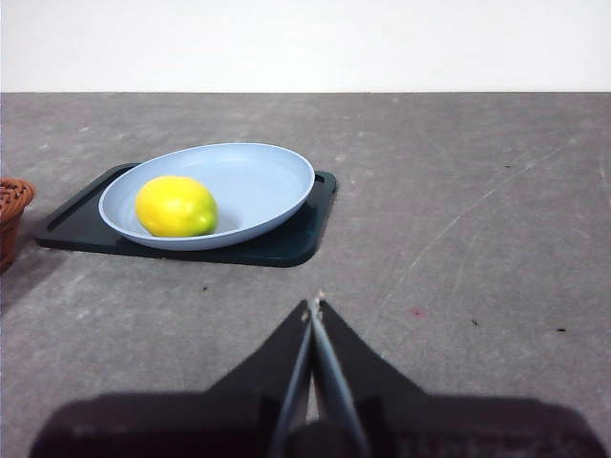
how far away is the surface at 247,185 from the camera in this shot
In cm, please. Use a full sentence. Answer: The surface at 247,185 appears at a camera distance of 45.3 cm.
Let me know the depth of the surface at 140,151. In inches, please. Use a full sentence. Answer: The surface at 140,151 is at a depth of 22.9 in.
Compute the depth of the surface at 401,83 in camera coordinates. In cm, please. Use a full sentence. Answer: Seen from the camera, the surface at 401,83 lies at a depth of 74.6 cm.
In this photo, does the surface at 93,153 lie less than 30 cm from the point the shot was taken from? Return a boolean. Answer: False
